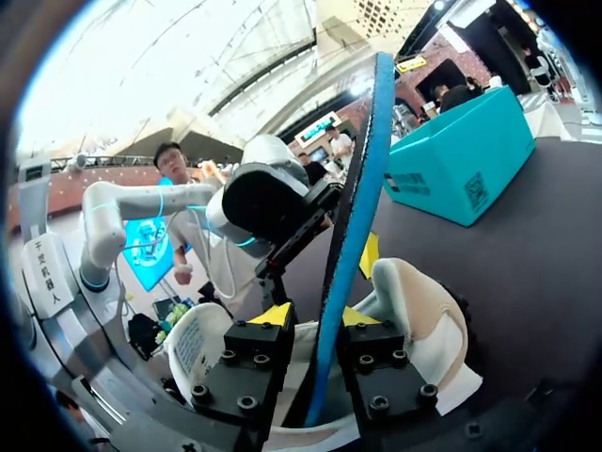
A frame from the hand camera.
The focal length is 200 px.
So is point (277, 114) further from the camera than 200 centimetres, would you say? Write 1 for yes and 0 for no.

1

